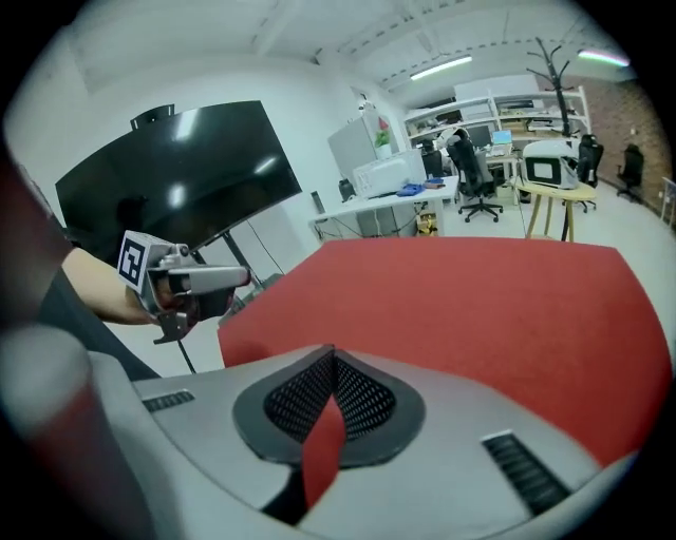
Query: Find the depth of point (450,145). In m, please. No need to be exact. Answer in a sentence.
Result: Point (450,145) sits 1.36m from the camera.
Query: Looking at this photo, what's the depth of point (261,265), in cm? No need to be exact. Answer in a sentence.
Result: Point (261,265) sits 125cm from the camera.
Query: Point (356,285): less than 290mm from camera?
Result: No
